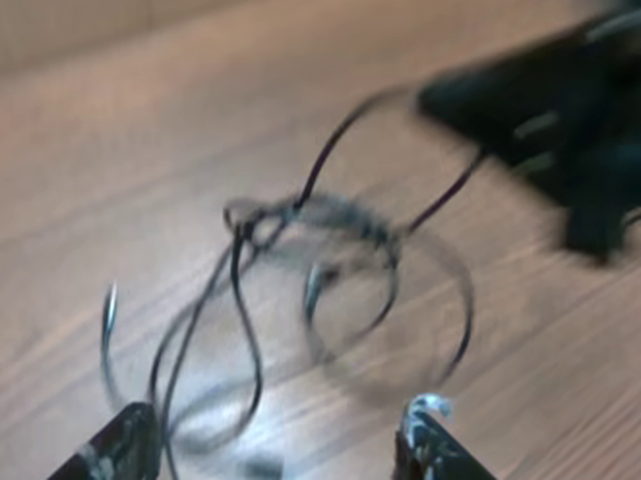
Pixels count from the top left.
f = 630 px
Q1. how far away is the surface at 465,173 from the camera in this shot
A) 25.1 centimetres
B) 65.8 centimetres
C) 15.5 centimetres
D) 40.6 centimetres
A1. B)

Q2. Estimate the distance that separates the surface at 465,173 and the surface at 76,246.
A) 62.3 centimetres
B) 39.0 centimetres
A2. B)

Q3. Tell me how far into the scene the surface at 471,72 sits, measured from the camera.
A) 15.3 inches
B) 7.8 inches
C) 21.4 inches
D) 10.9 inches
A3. D)

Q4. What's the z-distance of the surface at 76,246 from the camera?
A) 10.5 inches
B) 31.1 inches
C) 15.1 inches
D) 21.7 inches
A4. D)

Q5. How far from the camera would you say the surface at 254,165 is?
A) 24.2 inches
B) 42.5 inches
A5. A)

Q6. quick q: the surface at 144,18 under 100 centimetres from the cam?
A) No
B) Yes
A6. B)

